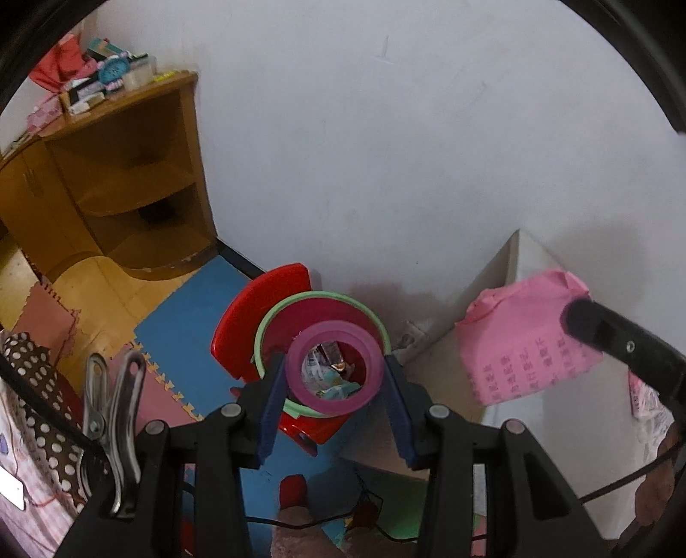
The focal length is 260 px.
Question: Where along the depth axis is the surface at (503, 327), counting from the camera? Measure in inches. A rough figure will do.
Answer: 4 inches

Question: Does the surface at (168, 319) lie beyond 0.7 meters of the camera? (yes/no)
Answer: yes

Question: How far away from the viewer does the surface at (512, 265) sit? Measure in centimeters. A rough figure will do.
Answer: 29 centimeters

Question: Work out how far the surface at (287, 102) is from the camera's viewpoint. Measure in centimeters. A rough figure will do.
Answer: 40 centimeters

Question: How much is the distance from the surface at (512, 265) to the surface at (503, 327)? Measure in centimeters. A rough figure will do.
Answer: 25 centimeters

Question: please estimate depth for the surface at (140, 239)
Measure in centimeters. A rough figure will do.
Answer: 91 centimeters

